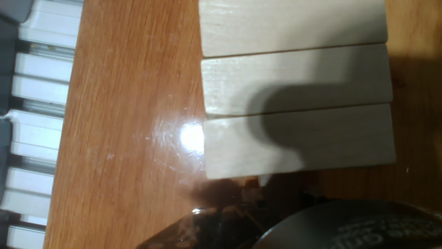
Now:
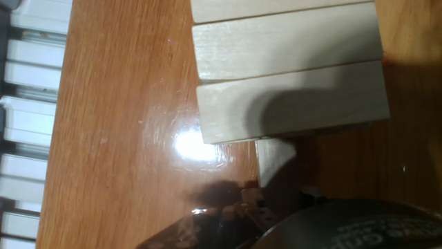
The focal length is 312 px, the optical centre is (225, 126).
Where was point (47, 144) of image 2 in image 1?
[54, 159]
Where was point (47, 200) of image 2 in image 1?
[53, 215]
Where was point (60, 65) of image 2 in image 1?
[67, 79]
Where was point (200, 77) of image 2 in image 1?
[207, 111]
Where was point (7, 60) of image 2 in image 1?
[15, 74]
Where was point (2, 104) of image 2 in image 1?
[9, 118]
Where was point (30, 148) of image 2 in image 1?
[35, 161]
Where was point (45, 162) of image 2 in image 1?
[51, 176]
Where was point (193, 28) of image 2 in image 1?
[202, 61]
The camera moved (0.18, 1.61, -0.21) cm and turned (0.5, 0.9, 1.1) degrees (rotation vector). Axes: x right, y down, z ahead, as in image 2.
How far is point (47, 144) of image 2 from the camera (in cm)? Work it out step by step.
Same point in image 1: (54, 159)
Lens distortion: small
With the camera's turn undone = (54, 159) rotated by (-0.5, -0.9, -1.1) degrees = (48, 165)
Disparity in y = 165 - 144 = 21 px
Pixels from centre = 165 - 126 = 39 px
Depth = (focal length * move down - pixels from centre * move ahead) / disparity = (312 * 1.61 - 39 * (-0.21)) / 21 = (502.32 - (-8.19)) / 21 = 510.51 / 21 = 24.3 cm
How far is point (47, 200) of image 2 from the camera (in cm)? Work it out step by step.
Same point in image 1: (53, 215)
Lens distortion: small
With the camera's turn undone = (53, 215) rotated by (-0.5, -0.9, -1.1) degrees = (48, 222)
Disparity in y = 222 - 200 = 22 px
Pixels from centre = 222 - 126 = 96 px
Depth = (focal length * move down - pixels from centre * move ahead) / disparity = (312 * 1.61 - 96 * (-0.21)) / 22 = (502.32 - (-20.16)) / 22 = 522.48 / 22 = 23.7 cm
